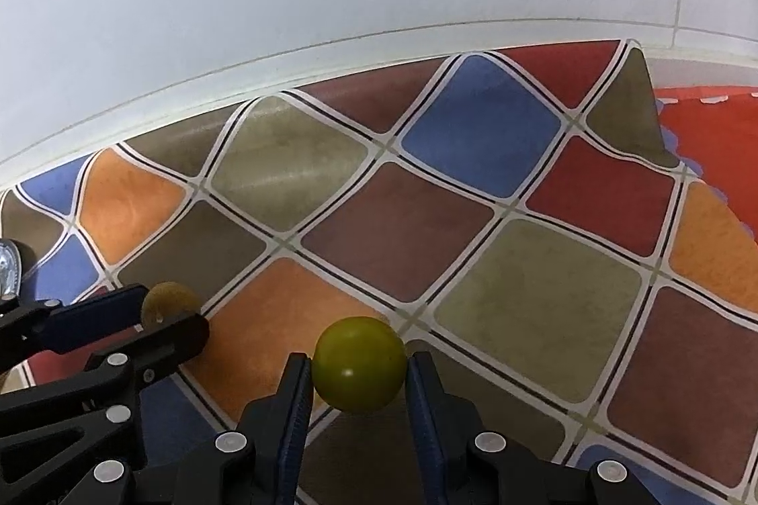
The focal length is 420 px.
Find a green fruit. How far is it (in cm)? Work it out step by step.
Position in the image: (358, 361)
Opposite edges: (312, 364), (406, 364)
Apparent span = 406 - 312 = 94 px
True span ≈ 2.6 cm
Distance from the camera = focal length × true span / apparent span = 420 × 2.6 / 94 = 11.6 cm
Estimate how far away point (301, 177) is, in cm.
22.0
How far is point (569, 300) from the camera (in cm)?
14.8
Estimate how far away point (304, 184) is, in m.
0.219
